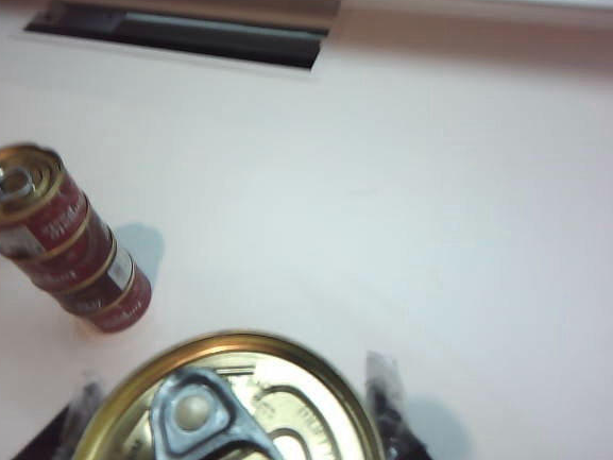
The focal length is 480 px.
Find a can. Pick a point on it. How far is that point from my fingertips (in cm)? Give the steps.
Where the fingertips would meet: at (234, 391), depth: about 9.6 cm
Can: at (234, 395), depth: about 8.9 cm
Ahead = object depth - fingertip depth = 8.9 - 9.6 = -0.7 cm
Right of the fingertips: about 0.1 cm
Down from the fingertips: about -0.2 cm
Total distance = sqrt(ahead^2 + right^2 + down^2) = sqrt((-0.7)^2 + 0.1^2 + (-0.2)^2) = 0.7 cm
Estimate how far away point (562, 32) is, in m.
0.463
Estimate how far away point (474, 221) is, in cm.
35.7
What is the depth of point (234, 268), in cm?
36.1
